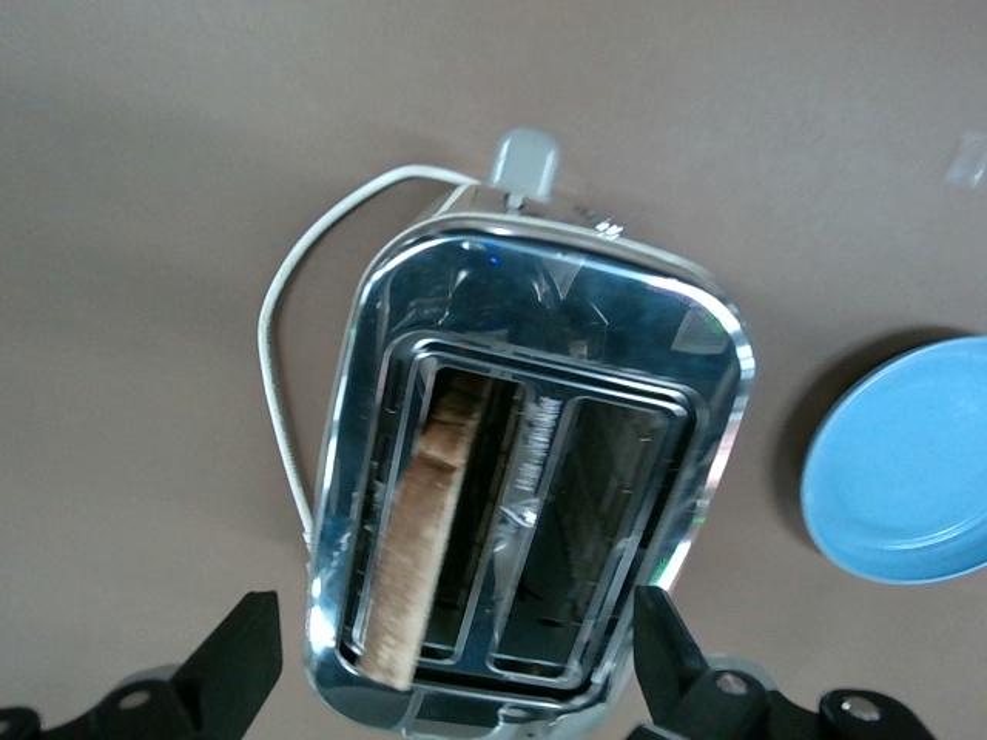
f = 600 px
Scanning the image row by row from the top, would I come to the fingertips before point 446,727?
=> yes
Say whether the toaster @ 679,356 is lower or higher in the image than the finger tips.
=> higher
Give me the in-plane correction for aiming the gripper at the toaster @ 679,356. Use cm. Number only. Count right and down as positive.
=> (7.5, -6.5)
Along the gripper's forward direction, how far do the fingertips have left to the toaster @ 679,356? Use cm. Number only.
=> 5.5
